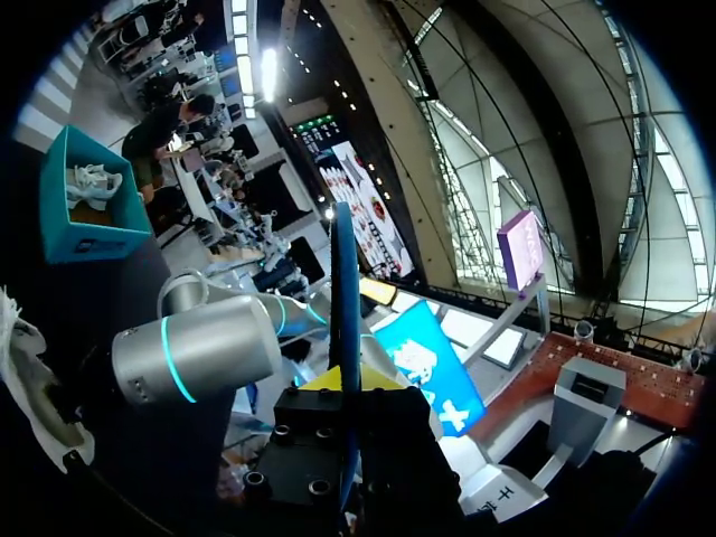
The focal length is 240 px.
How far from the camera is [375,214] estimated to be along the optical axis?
6589 mm

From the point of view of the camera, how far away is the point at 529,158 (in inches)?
133.48

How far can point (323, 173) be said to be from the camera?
241.75 inches

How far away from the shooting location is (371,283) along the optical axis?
6.341m

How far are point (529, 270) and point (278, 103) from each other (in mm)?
7104

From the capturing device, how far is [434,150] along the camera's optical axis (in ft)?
17.760

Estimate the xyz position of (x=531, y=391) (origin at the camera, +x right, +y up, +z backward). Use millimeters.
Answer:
(1720, -1141, -1622)

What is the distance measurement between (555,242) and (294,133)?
6973 mm

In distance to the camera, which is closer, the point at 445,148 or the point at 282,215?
the point at 445,148

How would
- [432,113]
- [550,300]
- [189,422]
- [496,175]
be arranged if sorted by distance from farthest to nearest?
1. [432,113]
2. [496,175]
3. [550,300]
4. [189,422]

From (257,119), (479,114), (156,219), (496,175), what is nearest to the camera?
(156,219)

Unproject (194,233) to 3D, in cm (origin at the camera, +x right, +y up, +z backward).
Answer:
(-166.0, 42.0, -200.0)

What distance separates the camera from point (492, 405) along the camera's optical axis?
178.4cm

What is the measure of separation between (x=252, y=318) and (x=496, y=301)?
5.102 metres

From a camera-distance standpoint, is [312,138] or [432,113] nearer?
[432,113]

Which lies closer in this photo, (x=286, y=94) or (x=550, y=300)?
(x=550, y=300)

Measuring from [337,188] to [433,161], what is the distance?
2.741 metres

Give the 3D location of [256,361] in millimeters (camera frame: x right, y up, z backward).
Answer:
(-96, -85, -204)

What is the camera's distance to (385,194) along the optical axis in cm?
629.3

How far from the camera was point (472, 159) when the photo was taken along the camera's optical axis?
471.5 centimetres

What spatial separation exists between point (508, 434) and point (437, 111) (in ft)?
21.491

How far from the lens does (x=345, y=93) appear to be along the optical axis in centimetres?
518.0

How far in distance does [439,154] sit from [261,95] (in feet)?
17.777
